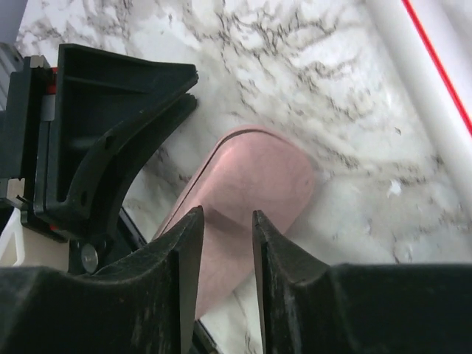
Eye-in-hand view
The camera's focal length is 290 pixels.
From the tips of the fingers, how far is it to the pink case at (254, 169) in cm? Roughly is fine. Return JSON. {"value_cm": 3}
